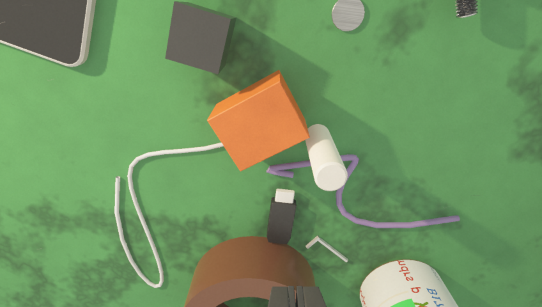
The camera sees the cube at 199,36 at a depth of 18.5 cm.
Seen from the camera, the spot at pixel 231,270 lies further off than the coin at 348,14 by about 4.1 cm.
Between the block at 259,121 and the plug at 281,217, the one that lies farther from the camera is the plug.
Given the cylinder at 325,159 and the hex key at 326,245, the farther one from the lens is the hex key.
Seen from the camera, the spot at pixel 119,252 lies at a depth of 29.1 cm.
The spot at pixel 121,293 sits 31.1 cm from the camera.
The distance separating the cylinder at 325,159 and the plug at 281,217 is roughly 9.4 cm.
